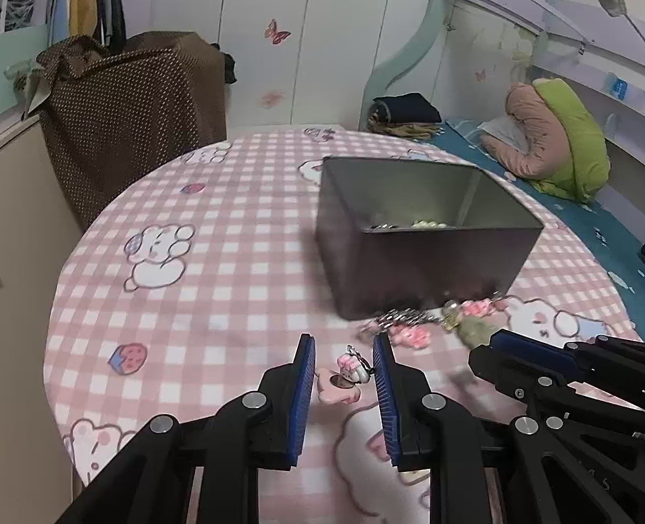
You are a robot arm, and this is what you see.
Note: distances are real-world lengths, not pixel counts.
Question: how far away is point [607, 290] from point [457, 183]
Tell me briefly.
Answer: Straight line: 21.7cm.

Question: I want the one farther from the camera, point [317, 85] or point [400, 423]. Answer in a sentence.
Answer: That would be point [317, 85].

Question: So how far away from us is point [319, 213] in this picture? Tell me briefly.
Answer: Estimated at 22.8cm.

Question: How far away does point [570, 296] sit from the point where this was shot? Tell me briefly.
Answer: 22.0cm.

